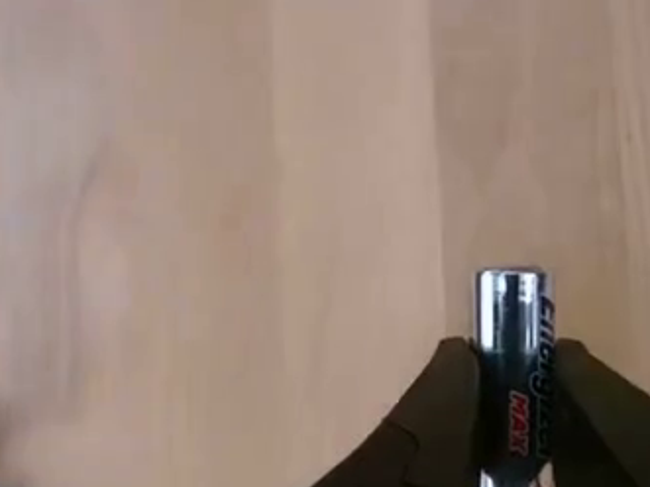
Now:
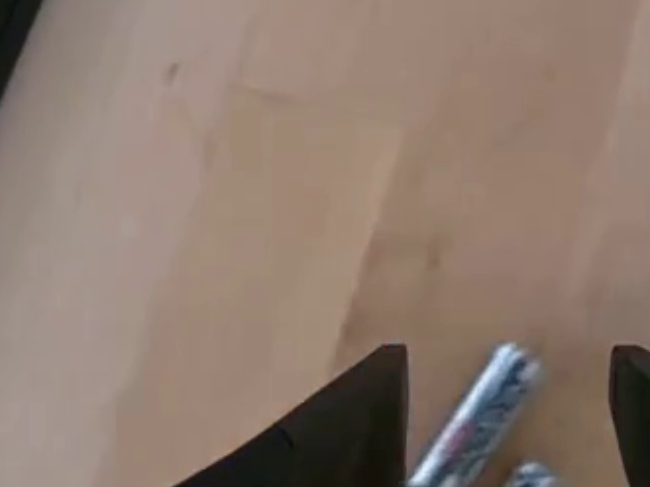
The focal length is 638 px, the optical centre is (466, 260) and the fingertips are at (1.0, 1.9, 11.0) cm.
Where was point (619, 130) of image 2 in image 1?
[2, 223]
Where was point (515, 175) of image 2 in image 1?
out of view
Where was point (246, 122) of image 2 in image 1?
out of view
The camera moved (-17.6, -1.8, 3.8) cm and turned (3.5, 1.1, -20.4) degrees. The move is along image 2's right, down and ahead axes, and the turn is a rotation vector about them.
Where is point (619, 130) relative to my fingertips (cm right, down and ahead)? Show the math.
Same point in image 1: (2, 223)
Lens distortion: small
With the camera's turn undone = (2, 223) rotated by (-3.5, -1.1, 20.4) degrees = (23, 99)
Shift in x = 23 - 619 = -596 px
Pixels from centre = 23 - 466 = -443 px
Depth = (focal length * move right - pixels from centre * move ahead) / shift = (638 * (-17.6) - (-443) * 3.8) / (-596) = (-11228.8 - (-1683.4)) / (-596) = -9545.4 / (-596) = 16.0 cm
Right of the camera = (x - centre x) * depth / focal length = (619 - 466) * 16.0 / 638 = 3.8 cm
Down from the camera = (y - centre y) * depth / focal length = (130 - 260) * 16.0 / 638 = -3.3 cm
From the fingertips = (right, down, depth) - fingertips = (3.8, -3.3, 16.0) - (1.0, 1.9, 11.0) = (2.8, -5.2, 5.0) cm
Would the fingertips close on that exact spot? no
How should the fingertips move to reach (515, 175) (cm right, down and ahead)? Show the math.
Same point in image 1: out of view, so can't triangulate
Estimated depth ≈ 15.9 cm
Right of the camera = (x - centre x) * depth / focal length = (515 - 466) * 15.9 / 638 = 1.2 cm
Down from the camera = (y - centre y) * depth / focal length = (175 - 260) * 15.9 / 638 = -2.1 cm
From the fingertips = (right, down, depth) - fingertips = (1.2, -2.1, 15.9) - (1.0, 1.9, 11.0) = (0.2, -4.0, 4.9) cm
Would the fingertips close on that exact spot? no
